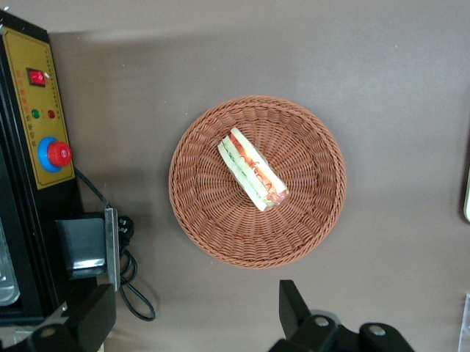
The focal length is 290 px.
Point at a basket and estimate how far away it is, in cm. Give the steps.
Pixel: (192, 213)
Edge pixels: (168, 182), (346, 182)
Span in pixels = 346 - 168 = 178 px
Real span ≈ 29.3 cm
Depth = focal length · real span / span in pixels = 290 · 29.3 / 178 = 47.7 cm
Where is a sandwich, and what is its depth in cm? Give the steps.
Pixel: (252, 169)
Edge pixels: (224, 136), (277, 205)
Span in pixels = √((277 - 224)² + (205 - 136)²) = 87 px
Real span ≈ 14.3 cm
Depth = focal length · real span / span in pixels = 290 · 14.3 / 87 = 47.7 cm
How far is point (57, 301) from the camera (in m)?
0.43
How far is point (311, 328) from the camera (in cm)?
9.9
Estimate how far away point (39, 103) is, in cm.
43.2
